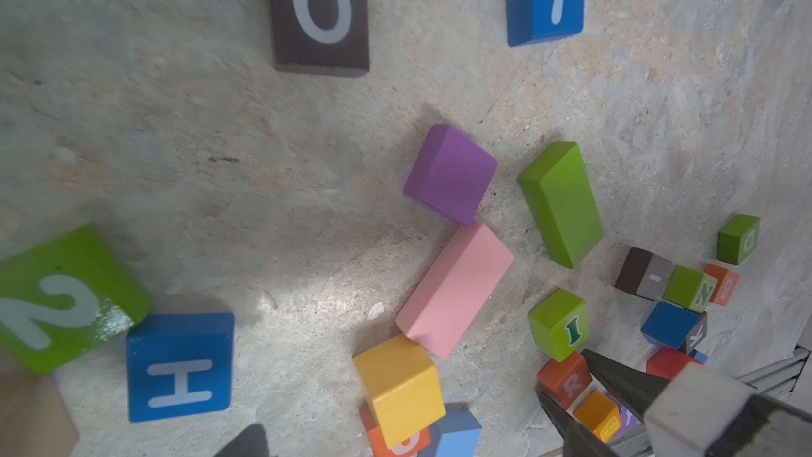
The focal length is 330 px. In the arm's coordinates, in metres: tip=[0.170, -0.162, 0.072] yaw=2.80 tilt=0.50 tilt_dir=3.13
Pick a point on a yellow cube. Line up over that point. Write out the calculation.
Yellow cube: pixel (397, 370)
Going straight down, the gripper lands at: (355, 329)
Error right in the image ≈ 0.011 m
Error up in the image ≈ -0.010 m
Image right, in the arm's axes = (cos(yaw), sin(yaw)) = (cos(2.80), sin(2.80)) = (-0.942, 0.335)
Image up, in the arm's axes = (-sin(yaw), cos(yaw)) = (-0.335, -0.942)
Move = error right × image right + error up × image up = 0.011 × (-0.942, 0.335) + (-0.010) × (-0.335, -0.942) = (-0.007, 0.013) m
New position = tip + move = (0.170, -0.162) + (-0.007, 0.013) = (0.163, -0.149) m
Distance to move = √((-0.007)² + 0.013²) = 0.015 m
Lined up before moving (within 0.02 m)? 0.015 < 0.02, so yes
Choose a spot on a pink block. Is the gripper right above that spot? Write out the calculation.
Pink block: pixel (455, 287)
Going straight down, the gripper lands at: (355, 329)
Error right in the image ≈ 0.043 m
Error up in the image ≈ 0.016 m
Image right, in the arm's axes = (cos(yaw), sin(yaw)) = (cos(2.80), sin(2.80)) = (-0.942, 0.335)
Image up, in the arm's axes = (-sin(yaw), cos(yaw)) = (-0.335, -0.942)
Move = error right × image right + error up × image up = 0.043 × (-0.942, 0.335) + 0.016 × (-0.335, -0.942) = (-0.046, -0.001) m
New position = tip + move = (0.170, -0.162) + (-0.046, -0.001) = (0.124, -0.163) m
Distance to move = √((-0.046)² + (-0.001)²) = 0.046 m
Lined up (within 0.02 m)? 0.046 ≥ 0.02, so no
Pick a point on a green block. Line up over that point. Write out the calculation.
Green block: pixel (552, 180)
Going straight down, the gripper lands at: (355, 329)
Error right in the image ≈ 0.096 m
Error up in the image ≈ 0.059 m
Image right, in the arm's axes = (cos(yaw), sin(yaw)) = (cos(2.80), sin(2.80)) = (-0.942, 0.335)
Image up, in the arm's axes = (-sin(yaw), cos(yaw)) = (-0.335, -0.942)
Move = error right × image right + error up × image up = 0.096 × (-0.942, 0.335) + 0.059 × (-0.335, -0.942) = (-0.110, -0.023) m
New position = tip + move = (0.170, -0.162) + (-0.110, -0.023) = (0.060, -0.185) m
Distance to move = √((-0.110)² + (-0.023)²) = 0.112 m
Lined up before moving (within 0.02 m)? 0.112 ≥ 0.02, so no
